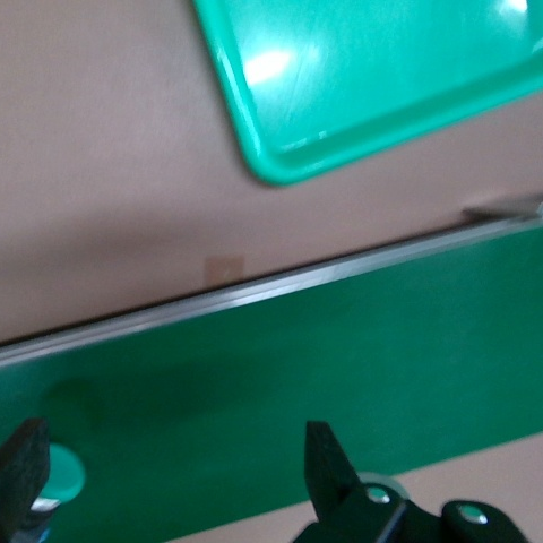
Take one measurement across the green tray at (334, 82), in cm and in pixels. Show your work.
Physical span ≈ 20.6 cm
Edges: (225, 92), (532, 92)
Span in the image = 532 - 225 = 307 px
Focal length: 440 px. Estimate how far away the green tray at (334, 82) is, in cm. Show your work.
Distance from the camera = focal length · physical span / span in the image = 440 · 20.6 / 307 = 29.5 cm
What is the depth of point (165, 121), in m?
0.290
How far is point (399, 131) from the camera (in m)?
0.290
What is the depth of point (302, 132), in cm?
30.1
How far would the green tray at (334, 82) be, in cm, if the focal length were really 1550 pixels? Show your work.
Distance from the camera = focal length · physical span / span in the image = 1550 · 20.6 / 307 = 104.0 cm
